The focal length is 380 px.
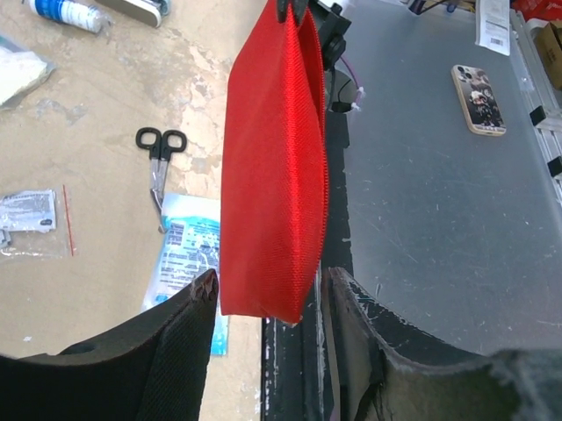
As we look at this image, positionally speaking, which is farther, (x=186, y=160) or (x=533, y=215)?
(x=533, y=215)

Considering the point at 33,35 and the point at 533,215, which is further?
the point at 533,215

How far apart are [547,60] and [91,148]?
275.9 cm

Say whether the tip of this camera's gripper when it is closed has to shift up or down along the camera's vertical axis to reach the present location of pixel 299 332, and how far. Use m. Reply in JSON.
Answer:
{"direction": "down", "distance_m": 0.114}

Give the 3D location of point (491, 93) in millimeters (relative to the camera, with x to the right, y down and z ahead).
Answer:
(391, -218, 682)

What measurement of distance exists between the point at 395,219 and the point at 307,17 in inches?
14.91

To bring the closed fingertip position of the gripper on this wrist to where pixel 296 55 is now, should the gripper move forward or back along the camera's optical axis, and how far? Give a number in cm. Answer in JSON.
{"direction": "forward", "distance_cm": 2.3}

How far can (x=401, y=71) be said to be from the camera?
0.660m

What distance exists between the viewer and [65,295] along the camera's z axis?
395mm

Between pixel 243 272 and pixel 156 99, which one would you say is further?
pixel 156 99

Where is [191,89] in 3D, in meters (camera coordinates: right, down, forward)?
(-0.127, -0.174, 0.546)

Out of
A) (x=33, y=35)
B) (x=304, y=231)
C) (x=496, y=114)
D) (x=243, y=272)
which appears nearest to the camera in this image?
(x=304, y=231)

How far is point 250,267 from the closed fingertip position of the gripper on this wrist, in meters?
0.033

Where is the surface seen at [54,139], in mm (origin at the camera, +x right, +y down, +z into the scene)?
(-273, -85, 465)

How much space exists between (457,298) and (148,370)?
1.652ft

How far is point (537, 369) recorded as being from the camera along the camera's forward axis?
1.26 inches

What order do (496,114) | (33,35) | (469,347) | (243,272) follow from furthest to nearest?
1. (496,114)
2. (33,35)
3. (469,347)
4. (243,272)

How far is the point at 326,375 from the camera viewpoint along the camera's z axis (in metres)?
0.413

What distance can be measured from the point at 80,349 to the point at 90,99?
1.644 ft

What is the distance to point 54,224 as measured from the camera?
0.419m

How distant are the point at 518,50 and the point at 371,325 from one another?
91.7 cm

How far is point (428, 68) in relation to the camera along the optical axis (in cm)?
68.0

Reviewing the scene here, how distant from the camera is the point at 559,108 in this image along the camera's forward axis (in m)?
0.697

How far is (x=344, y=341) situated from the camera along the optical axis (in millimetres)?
108

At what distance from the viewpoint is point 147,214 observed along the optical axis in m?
0.452

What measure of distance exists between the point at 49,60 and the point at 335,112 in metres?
0.399

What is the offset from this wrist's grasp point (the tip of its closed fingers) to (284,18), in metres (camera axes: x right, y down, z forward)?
(0.003, -0.118, 0.032)
